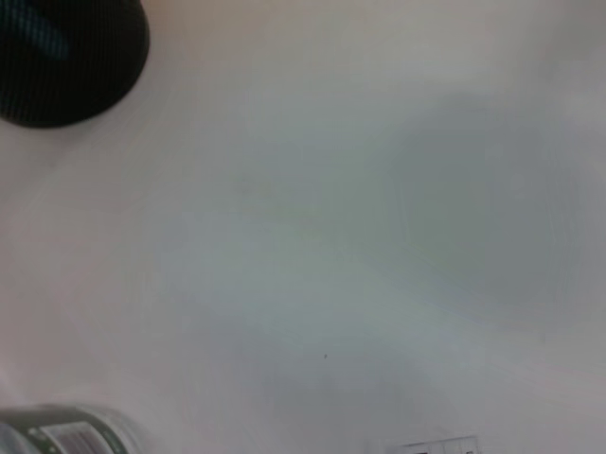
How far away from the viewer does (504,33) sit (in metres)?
0.248

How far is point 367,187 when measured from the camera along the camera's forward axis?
0.751ft

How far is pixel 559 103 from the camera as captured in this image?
23.8 cm

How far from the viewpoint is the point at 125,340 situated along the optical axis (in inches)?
8.40

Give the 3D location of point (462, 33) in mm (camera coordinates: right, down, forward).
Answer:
(71, -84, 248)

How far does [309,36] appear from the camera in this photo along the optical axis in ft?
0.817

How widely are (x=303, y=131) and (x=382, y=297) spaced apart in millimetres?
75

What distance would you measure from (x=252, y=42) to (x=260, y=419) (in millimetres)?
154

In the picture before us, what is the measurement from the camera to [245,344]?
8.36 inches

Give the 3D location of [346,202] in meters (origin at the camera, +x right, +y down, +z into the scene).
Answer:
(0.020, -0.010, 0.227)

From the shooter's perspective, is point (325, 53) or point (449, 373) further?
point (325, 53)

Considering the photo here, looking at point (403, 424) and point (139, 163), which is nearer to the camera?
point (403, 424)

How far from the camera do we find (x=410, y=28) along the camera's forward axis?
249mm

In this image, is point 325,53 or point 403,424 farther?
point 325,53

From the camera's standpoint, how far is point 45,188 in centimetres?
23.0

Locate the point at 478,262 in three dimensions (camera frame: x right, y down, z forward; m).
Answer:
(0.069, 0.013, 0.220)

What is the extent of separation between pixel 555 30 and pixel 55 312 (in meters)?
0.233

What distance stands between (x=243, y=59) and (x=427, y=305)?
0.417 ft

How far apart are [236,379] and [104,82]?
0.125 m

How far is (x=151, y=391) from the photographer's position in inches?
8.20

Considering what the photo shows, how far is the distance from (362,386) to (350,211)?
66 mm
